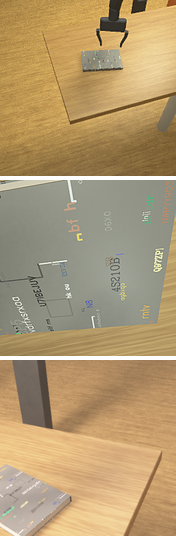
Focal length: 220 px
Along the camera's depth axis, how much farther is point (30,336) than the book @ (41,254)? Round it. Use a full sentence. Along the depth axis, point (30,336) lies beyond the book @ (41,254) by 10 cm.
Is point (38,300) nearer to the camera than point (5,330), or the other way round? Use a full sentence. Of point (38,300) and point (5,330), the one nearer the lens is point (38,300).
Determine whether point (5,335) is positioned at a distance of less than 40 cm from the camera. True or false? true
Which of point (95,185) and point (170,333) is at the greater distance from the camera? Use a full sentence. Comparing point (170,333) and point (95,185), the more distant object is point (170,333).
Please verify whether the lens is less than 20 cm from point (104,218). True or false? true
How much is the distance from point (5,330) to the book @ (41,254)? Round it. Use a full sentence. The vector from point (5,330) to the book @ (41,254) has a length of 11 cm.
